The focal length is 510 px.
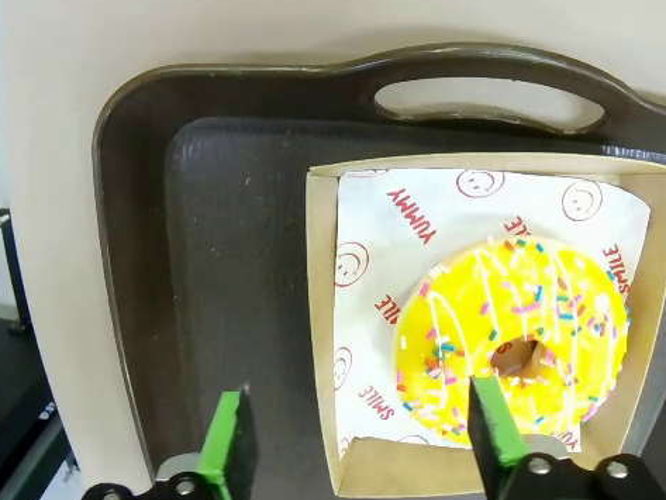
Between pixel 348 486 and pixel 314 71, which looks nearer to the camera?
pixel 314 71

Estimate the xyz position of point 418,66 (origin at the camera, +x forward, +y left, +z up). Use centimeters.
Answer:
(15.3, -2.7, 5.8)

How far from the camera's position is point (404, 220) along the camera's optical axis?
187 millimetres

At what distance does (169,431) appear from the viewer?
0.778 feet

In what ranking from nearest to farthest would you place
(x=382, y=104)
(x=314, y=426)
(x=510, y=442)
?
(x=510, y=442) → (x=382, y=104) → (x=314, y=426)

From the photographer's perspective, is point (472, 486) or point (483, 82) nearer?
point (483, 82)

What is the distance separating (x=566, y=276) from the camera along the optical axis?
16.9 cm

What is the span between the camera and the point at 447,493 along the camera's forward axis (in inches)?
8.11

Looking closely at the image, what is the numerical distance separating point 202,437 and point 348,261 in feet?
0.435

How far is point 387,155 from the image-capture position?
0.192 m

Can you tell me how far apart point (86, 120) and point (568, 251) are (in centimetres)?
20.1

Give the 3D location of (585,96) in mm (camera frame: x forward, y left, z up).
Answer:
(154, -86, 53)

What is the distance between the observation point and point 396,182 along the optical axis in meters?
0.182

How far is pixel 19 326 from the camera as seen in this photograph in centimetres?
116.7

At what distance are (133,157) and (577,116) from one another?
173mm

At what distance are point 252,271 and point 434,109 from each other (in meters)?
0.099

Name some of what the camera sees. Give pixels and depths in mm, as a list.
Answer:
- yellow-glazed donut (516, 340): 176 mm
- paper-lined cardboard box (347, 197): 187 mm

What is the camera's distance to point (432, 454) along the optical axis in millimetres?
223
